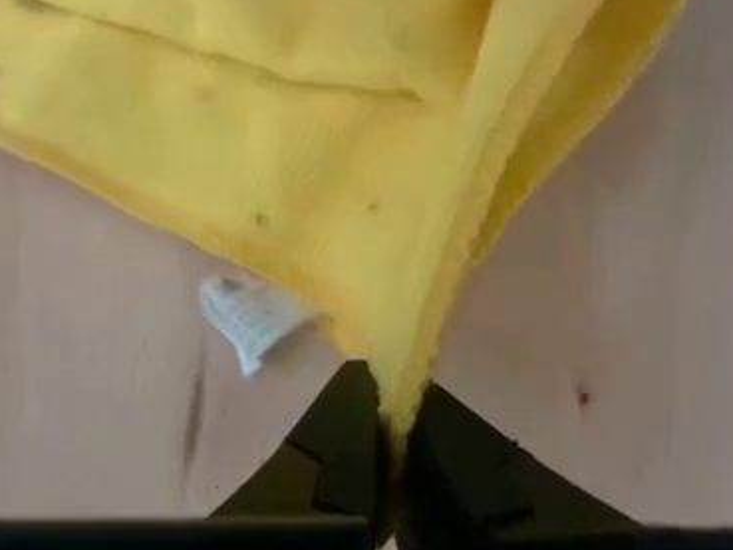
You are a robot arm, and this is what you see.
Q: Estimate how far from the lens the point at (688, 126) is. (in metres)
A: 0.147 m
Q: What depth would a depth sensor at the camera report for the point at (138, 346) (metres)?
A: 0.153 m
Q: Which one is closer to the lens, the point at (78, 267) or the point at (424, 449), in this image?
A: The point at (424, 449)
